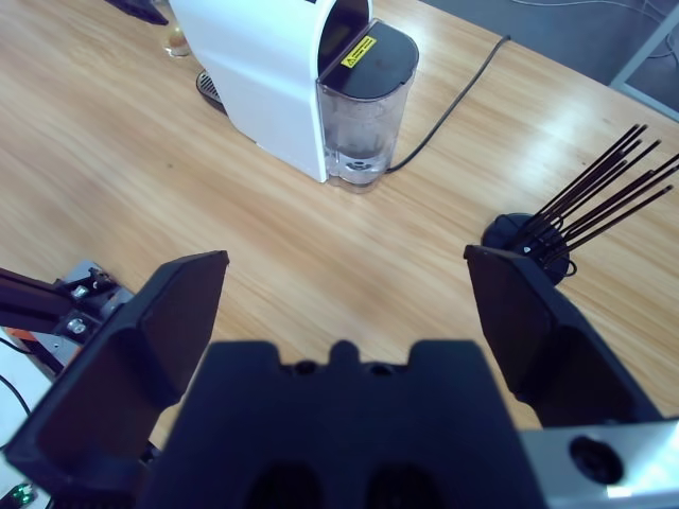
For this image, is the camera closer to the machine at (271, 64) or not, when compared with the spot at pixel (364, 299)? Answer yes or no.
Yes
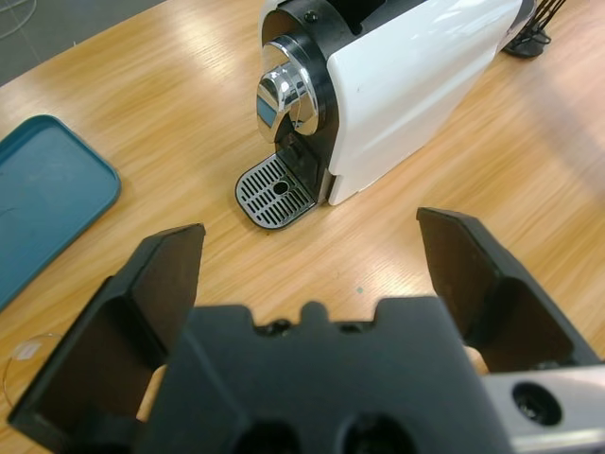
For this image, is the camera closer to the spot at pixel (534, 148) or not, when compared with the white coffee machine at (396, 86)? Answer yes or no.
No
